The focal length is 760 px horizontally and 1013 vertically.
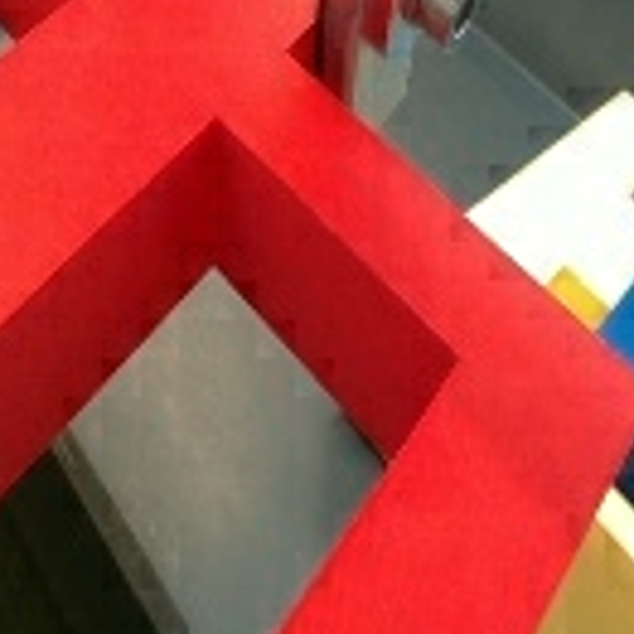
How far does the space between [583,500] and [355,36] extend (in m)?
0.06

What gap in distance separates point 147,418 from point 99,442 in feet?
0.06

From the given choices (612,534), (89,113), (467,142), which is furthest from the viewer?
(467,142)

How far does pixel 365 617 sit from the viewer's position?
0.275ft

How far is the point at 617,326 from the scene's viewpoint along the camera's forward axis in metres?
0.25

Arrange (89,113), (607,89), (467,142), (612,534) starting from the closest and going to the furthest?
1. (89,113)
2. (612,534)
3. (467,142)
4. (607,89)

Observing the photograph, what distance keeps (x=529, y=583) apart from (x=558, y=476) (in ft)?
0.04

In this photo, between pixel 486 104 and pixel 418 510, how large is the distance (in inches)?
16.69

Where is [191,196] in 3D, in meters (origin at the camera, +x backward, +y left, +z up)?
(-0.112, 0.019, 0.014)

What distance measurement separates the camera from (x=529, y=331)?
10.1 cm

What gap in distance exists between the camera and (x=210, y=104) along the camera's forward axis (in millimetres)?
109

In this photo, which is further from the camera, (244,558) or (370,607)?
(244,558)

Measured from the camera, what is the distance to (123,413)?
270 mm

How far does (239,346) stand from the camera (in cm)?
30.5

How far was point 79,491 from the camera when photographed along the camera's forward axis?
0.633ft

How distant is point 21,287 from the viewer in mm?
92

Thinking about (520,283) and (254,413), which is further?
(254,413)

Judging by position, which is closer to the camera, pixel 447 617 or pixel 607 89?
pixel 447 617

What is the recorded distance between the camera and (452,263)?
0.10 m

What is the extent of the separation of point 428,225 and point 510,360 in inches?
0.70

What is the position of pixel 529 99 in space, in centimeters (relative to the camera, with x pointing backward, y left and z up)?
(-50.8, -14.1, 11.0)

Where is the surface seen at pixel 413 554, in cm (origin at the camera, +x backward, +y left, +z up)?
(-8.7, -1.0, -1.9)

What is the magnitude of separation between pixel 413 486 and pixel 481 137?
390mm
